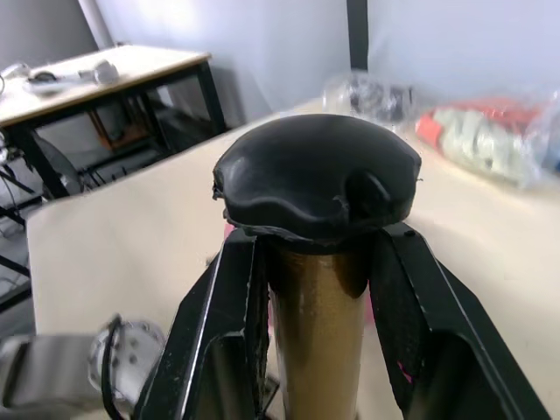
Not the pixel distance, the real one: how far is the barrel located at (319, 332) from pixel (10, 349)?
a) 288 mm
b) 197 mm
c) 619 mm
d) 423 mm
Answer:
a
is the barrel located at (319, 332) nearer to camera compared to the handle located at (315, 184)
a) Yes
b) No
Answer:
b
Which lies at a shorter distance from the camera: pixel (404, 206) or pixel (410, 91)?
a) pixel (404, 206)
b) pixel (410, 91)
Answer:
a
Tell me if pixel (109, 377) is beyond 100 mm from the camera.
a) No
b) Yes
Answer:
b
